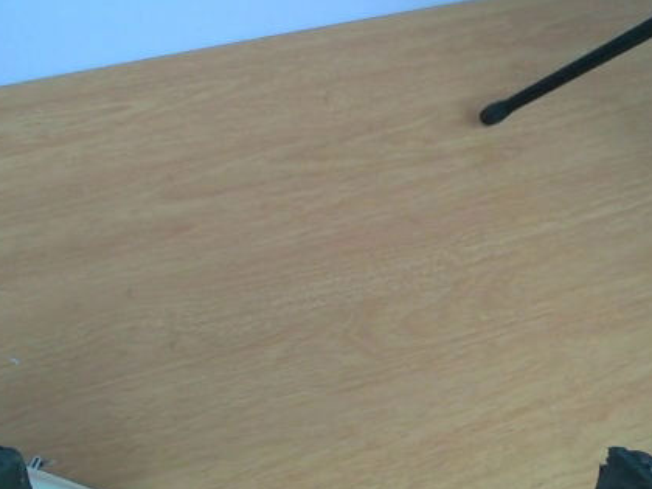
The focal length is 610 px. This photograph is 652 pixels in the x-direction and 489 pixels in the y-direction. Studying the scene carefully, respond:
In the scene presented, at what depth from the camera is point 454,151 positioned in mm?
544

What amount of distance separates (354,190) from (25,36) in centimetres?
33.7

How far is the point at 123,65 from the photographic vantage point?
0.603 m

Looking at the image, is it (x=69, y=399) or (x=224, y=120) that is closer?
(x=69, y=399)

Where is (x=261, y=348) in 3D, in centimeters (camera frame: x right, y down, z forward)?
(-4.5, 7.3, 42.4)

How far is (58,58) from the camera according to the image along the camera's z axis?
1.905ft

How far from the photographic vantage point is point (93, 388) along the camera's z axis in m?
0.402

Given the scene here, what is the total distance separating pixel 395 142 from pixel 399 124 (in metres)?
0.022

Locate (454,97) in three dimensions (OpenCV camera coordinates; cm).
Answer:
(12.2, -14.0, 58.7)

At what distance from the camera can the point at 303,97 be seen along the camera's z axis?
0.582 metres

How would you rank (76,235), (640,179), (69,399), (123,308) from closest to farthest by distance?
(69,399) < (123,308) < (76,235) < (640,179)

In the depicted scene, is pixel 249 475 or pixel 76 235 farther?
pixel 76 235

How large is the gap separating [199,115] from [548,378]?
0.372 meters

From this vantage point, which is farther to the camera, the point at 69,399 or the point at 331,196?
the point at 331,196

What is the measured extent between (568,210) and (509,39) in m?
0.230

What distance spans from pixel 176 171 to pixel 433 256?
0.750 ft

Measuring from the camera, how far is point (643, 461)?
8.6 cm

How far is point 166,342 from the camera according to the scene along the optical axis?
424mm

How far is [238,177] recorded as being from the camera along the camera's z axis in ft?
1.701

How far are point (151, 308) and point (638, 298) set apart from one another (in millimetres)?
362

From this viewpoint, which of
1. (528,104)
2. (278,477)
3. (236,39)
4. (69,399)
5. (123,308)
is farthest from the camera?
(236,39)

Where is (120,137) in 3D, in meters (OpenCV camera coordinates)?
(-0.185, -0.096, 0.543)

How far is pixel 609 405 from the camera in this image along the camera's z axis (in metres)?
0.405
